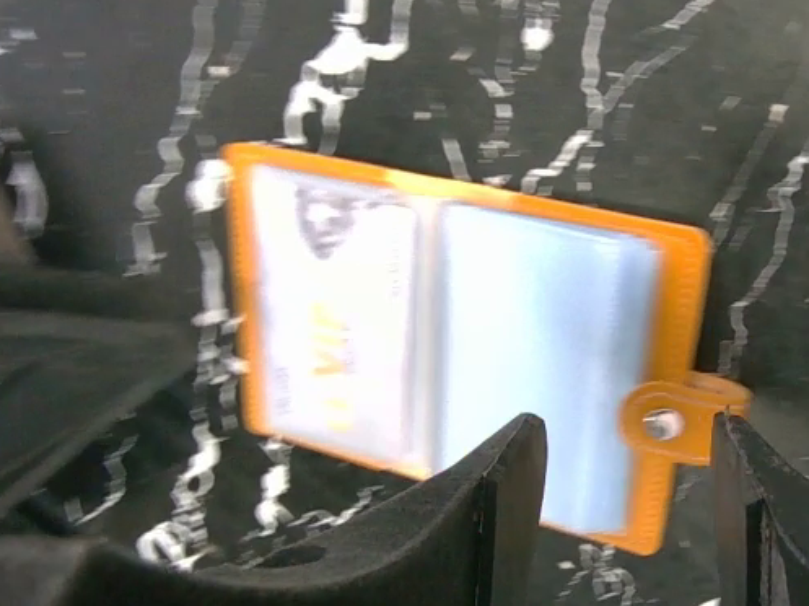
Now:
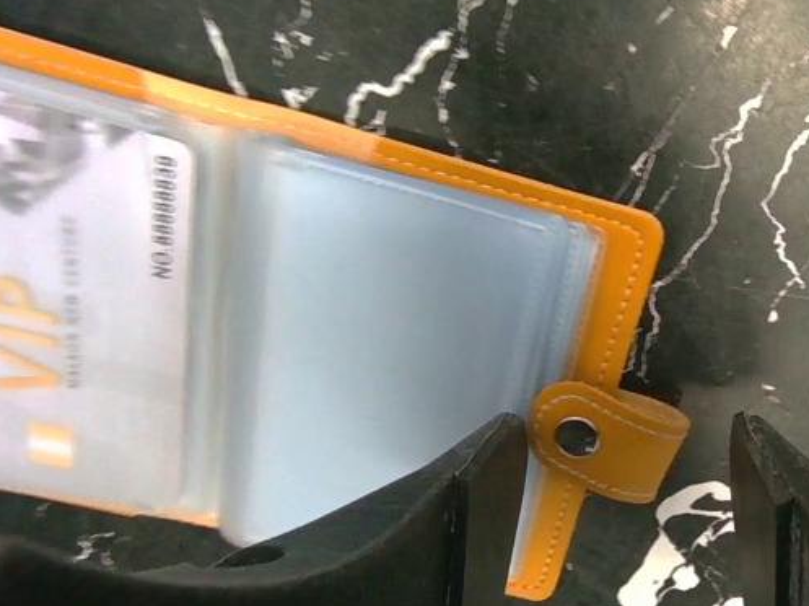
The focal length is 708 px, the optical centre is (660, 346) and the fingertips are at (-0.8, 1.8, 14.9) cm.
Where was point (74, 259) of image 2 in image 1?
[349, 288]
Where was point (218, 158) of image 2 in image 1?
[427, 217]
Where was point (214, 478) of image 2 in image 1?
[423, 439]
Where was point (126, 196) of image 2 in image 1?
[375, 244]
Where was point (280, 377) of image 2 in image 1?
[457, 364]
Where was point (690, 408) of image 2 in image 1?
[771, 407]
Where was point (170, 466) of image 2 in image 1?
[396, 431]
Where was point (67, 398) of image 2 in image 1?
[347, 381]
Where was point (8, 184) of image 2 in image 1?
[319, 245]
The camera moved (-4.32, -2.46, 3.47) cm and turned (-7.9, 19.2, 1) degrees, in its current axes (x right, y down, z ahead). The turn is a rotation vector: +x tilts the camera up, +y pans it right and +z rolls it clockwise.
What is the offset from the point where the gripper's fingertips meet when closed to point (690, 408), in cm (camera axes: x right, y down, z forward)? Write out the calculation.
Same point in image 1: (771, 407)
Lens distortion: small
Without the rotation = (771, 407) rotated by (7.9, -19.2, -1) degrees = (531, 308)
Shift in x = 531 - 690 = -159 px
Pixels from centre = 531 - 660 = -129 px
Depth = (focal length * move right - pixels from centre * move ahead) / shift = (708 * (-4.32) - (-129) * 3.47) / (-159) = (-3058.56 - (-447.63)) / (-159) = -2610.93 / (-159) = 16.4 cm
Right of the camera = (x - centre x) * depth / focal length = (690 - 660) * 16.4 / 708 = 0.7 cm
Down from the camera = (y - centre y) * depth / focal length = (408 - 346) * 16.4 / 708 = 1.4 cm
From the fingertips = (right, down, depth) - fingertips = (0.7, 1.4, 16.4) - (-0.8, 1.8, 14.9) = (1.5, -0.4, 1.5) cm
Between the fingers? maybe
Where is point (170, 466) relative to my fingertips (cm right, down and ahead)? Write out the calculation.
Same point in image 1: (396, 431)
Lens distortion: small
Without the rotation = (396, 431) rotated by (7.9, -19.2, -1) degrees = (78, 348)
Shift in y = 348 - 466 = -118 px
Pixels from centre = 348 - 346 = 2 px
Depth = (focal length * move down - pixels from centre * move ahead) / shift = (708 * (-2.46) - 2 * 3.47) / (-118) = (-1741.68 - 6.94) / (-118) = -1748.62 / (-118) = 14.8 cm
Right of the camera ≈ -10.4 cm
Down from the camera ≈ 2.6 cm
From the fingertips = (right, down, depth) - fingertips = (-10.4, 2.6, 14.8) - (-0.8, 1.8, 14.9) = (-9.6, 0.8, -0.1) cm
Between the fingers? no
